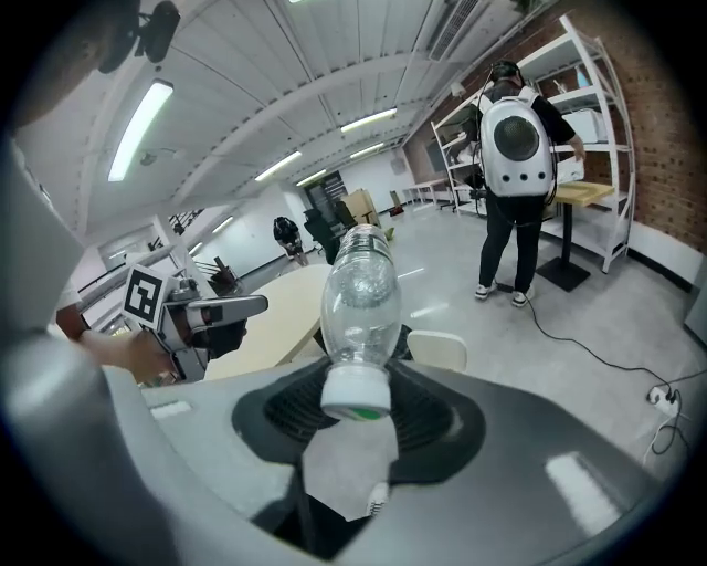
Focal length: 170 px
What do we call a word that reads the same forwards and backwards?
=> It is called a palindrome.
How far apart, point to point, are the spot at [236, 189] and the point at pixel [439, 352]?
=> 5.406 m
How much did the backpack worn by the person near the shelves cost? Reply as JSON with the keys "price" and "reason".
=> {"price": null, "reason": "The photo doesn't show what the backpack cost."}
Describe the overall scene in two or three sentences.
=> A gripper holds a clear plastic bottle upside down in a large indoor room with a pale floor and strip lights on the ceiling. On the right, a person in dark clothes stands by white shelving against a brick wall, and another person is further back. On the left, a second gripper-like device carries a black-and-white square marker.
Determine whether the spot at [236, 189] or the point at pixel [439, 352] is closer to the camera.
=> The point at pixel [439, 352]
